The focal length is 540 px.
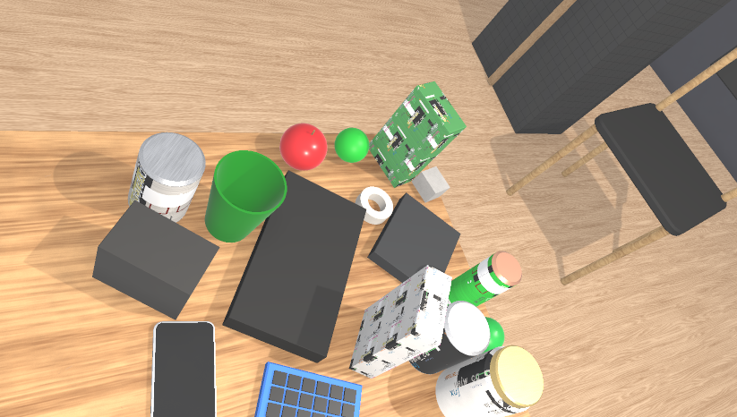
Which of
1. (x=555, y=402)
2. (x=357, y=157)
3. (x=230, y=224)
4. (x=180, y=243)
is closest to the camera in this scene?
(x=180, y=243)

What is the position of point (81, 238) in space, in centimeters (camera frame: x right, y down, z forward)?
(-34.0, 3.5, 63.6)

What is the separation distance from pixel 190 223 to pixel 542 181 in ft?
5.726

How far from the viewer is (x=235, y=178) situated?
70.8cm

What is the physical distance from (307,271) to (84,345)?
272mm

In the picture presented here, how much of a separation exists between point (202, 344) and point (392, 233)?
0.329m

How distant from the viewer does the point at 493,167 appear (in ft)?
6.796

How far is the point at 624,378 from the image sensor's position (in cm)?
185.3

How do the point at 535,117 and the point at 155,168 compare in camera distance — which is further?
the point at 535,117

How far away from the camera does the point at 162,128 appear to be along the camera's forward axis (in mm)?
1475

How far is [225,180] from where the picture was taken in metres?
0.700

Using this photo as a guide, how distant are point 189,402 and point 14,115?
105.7cm

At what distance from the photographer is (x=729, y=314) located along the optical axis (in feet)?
7.713

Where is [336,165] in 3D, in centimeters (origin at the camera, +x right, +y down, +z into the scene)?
(-5.2, -6.9, 87.5)

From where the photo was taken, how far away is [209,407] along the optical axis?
60.6 centimetres

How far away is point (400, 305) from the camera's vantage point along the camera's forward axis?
0.659m

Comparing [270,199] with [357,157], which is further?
[357,157]
